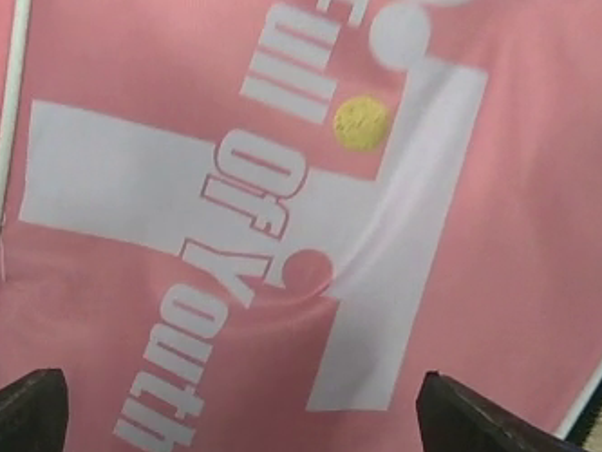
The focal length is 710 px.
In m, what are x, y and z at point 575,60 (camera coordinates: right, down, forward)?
(0.063, -0.037, 0.171)

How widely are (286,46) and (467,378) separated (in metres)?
0.09

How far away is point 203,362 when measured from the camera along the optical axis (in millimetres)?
167

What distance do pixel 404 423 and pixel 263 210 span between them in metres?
0.07

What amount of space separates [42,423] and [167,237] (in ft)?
0.17

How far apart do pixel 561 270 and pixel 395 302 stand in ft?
0.14

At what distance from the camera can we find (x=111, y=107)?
0.518ft

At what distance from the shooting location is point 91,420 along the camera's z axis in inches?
6.60

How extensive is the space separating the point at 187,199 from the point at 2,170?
0.143 ft

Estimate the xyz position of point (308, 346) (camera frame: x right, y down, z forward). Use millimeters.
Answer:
(2, 29, 171)

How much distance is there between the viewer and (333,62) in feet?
0.52

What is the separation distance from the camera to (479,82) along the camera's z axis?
16.9cm

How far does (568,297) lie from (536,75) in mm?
54

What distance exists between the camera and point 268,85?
6.21 inches

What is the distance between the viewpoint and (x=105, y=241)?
6.40 inches

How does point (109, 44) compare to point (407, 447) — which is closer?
point (109, 44)

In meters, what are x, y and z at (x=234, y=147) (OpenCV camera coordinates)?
(-0.015, -0.017, 0.160)

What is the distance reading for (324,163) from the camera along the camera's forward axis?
16.3cm

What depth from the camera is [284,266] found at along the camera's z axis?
0.547 feet
